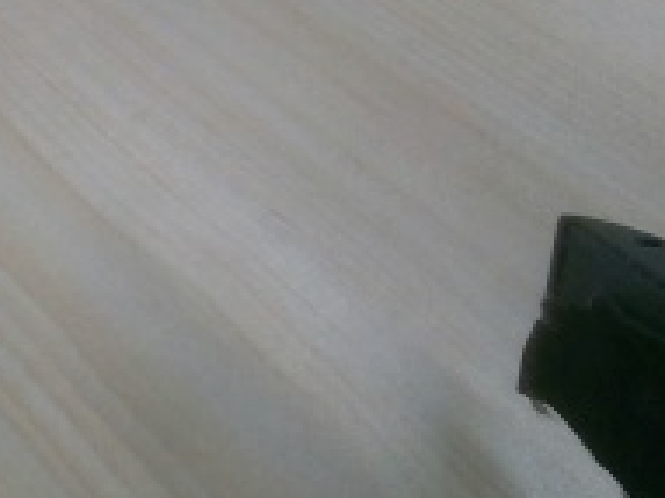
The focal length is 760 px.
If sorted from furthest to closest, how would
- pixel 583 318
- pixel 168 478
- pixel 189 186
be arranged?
pixel 189 186 > pixel 168 478 > pixel 583 318

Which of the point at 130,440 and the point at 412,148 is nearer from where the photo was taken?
the point at 130,440

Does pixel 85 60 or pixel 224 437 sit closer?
pixel 224 437

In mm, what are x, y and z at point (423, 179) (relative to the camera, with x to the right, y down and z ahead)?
(16, -13, 151)

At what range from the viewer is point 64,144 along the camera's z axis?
147 mm

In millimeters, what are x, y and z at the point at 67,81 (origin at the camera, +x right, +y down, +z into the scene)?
(-57, -36, 154)

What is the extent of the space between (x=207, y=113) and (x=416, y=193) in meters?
0.045

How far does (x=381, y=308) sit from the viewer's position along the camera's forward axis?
0.139m

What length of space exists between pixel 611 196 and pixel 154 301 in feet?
0.285

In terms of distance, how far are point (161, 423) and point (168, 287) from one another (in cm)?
2.5

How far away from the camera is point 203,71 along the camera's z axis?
0.157m

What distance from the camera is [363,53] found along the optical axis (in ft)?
0.530

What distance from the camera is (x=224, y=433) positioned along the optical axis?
12.8 centimetres

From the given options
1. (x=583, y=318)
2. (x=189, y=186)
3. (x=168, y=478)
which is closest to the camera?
(x=583, y=318)

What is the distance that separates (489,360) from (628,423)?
0.049 m

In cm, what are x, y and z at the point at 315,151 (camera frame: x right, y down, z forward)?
(-0.4, -1.9, 15.1)

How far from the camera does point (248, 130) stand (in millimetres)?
152

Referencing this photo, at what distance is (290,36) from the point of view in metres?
0.162

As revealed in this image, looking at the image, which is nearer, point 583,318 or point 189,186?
point 583,318

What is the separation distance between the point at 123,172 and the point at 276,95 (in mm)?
35

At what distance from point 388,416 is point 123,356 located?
4.6cm

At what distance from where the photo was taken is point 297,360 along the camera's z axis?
0.440ft

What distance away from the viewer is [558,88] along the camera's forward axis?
0.529ft
